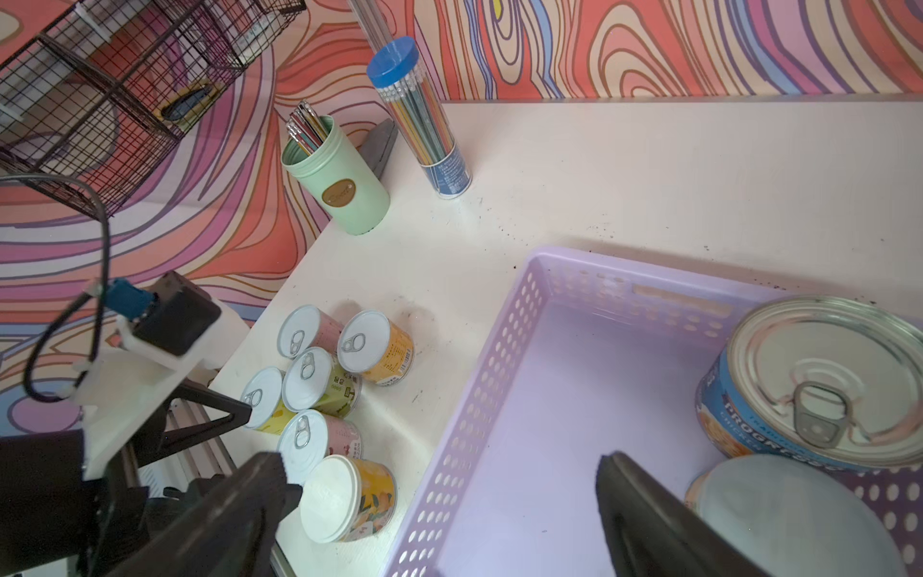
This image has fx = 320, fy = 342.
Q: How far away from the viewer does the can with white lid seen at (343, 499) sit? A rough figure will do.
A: Depth: 296 millimetres.
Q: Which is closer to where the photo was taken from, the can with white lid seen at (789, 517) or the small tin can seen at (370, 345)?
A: That would be the can with white lid.
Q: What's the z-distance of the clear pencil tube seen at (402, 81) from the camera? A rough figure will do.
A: Estimated at 392 millimetres.
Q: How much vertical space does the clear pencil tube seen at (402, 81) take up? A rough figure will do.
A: It's 205 millimetres tall.
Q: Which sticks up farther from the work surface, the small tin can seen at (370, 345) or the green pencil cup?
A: The green pencil cup is taller.
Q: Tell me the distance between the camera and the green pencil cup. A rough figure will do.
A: The depth is 503 millimetres.
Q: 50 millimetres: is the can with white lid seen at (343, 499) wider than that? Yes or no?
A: yes
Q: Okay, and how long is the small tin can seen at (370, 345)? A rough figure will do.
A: Looks like 95 millimetres.
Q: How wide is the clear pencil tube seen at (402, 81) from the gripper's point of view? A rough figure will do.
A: Just about 62 millimetres.
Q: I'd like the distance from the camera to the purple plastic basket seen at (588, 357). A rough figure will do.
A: Maybe 337 millimetres.
